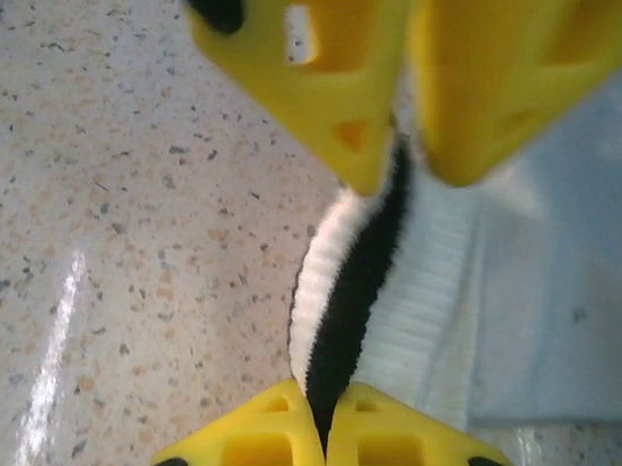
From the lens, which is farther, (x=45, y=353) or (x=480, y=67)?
(x=45, y=353)

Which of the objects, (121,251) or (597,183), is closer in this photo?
(121,251)

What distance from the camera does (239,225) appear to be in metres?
0.126

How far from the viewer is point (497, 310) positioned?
0.121 m

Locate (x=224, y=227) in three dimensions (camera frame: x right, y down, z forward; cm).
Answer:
(-2.4, -0.1, 12.5)

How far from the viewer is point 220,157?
0.136 m

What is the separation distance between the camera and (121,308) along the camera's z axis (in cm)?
11.3

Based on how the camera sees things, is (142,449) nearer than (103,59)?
Yes

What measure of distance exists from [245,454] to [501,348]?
3.00 inches

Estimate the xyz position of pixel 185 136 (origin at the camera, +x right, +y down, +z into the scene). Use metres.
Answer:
(-0.038, -0.029, 0.138)

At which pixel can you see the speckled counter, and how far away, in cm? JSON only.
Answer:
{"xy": [88, 250], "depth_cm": 11.9}

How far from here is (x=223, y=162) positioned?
0.442 feet

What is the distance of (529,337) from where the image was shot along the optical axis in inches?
4.69

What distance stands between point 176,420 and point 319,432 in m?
0.047

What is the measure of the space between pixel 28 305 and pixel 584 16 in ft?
0.420

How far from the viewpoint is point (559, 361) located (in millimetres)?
117

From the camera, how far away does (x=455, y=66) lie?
0.232ft

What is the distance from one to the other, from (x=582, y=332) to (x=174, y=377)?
109 mm
